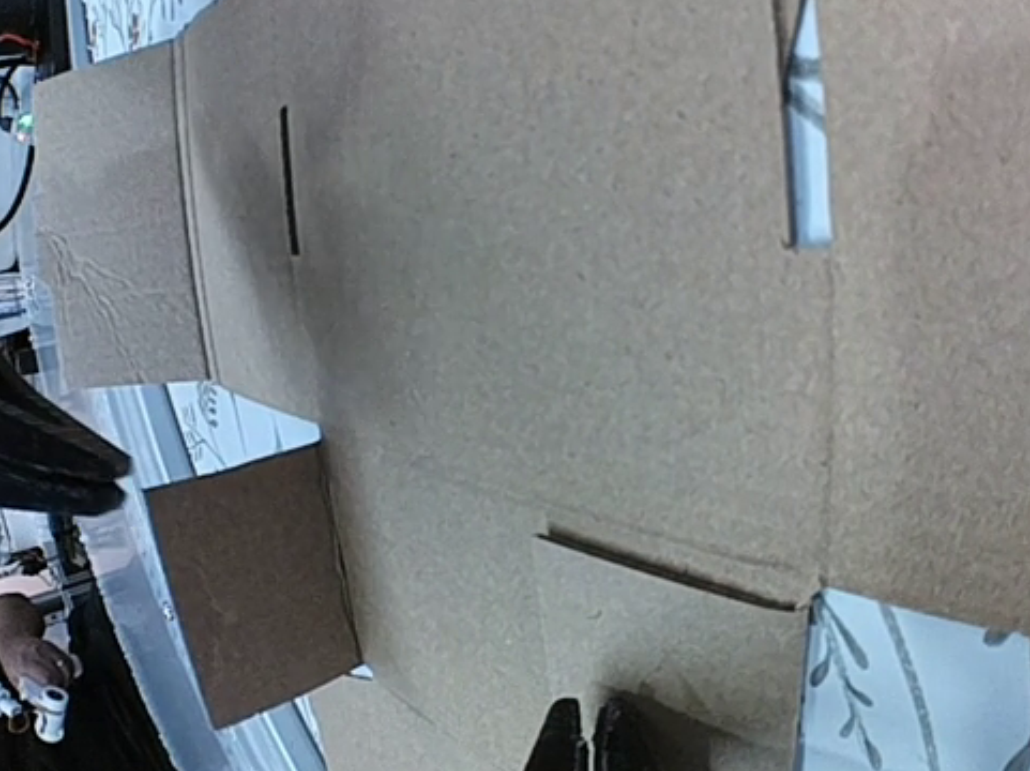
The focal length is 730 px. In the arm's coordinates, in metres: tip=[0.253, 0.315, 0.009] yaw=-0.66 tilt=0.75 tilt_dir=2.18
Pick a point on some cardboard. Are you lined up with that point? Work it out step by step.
Cardboard: pixel (986, 410)
Spot straight below the gripper: (614, 710)
Error right in the image: about 0.043 m
Error up in the image: about 0.054 m
Image right, in the arm's axes = (cos(yaw), sin(yaw)) = (cos(-0.66), sin(-0.66)) = (0.790, -0.613)
Image up, in the arm's axes = (-sin(yaw), cos(yaw)) = (0.613, 0.790)
Move = error right * image right + error up * image up = 0.043 * (0.790, -0.613) + 0.054 * (0.613, 0.790) = (0.067, 0.016) m
Target = tip + move = (0.253, 0.315) + (0.067, 0.016) = (0.320, 0.331) m
Length of the move = sqrt(0.067^2 + 0.016^2) = 0.069 m
Lined up (within 0.02 m)? 0.069 >= 0.02, so no
